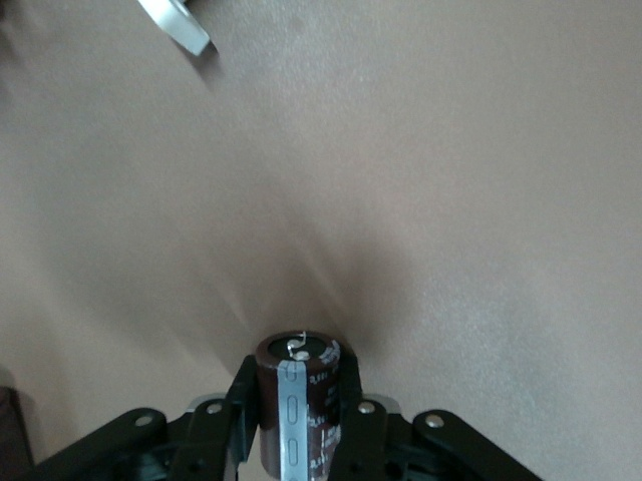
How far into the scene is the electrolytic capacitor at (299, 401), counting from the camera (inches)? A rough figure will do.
5 in
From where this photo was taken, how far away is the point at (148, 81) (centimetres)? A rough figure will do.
14 cm
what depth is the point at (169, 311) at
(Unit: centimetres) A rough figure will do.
16 cm
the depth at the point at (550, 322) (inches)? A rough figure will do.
6 in
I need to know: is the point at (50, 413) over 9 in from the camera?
no
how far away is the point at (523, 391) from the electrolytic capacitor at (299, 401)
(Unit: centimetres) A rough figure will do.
9 cm
